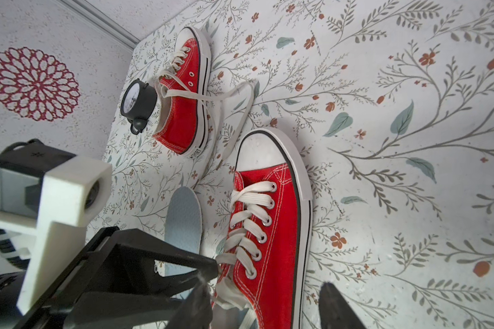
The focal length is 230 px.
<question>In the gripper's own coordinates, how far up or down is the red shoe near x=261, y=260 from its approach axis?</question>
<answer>2.8 inches down</answer>
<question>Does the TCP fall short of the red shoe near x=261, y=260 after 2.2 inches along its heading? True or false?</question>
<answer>True</answer>
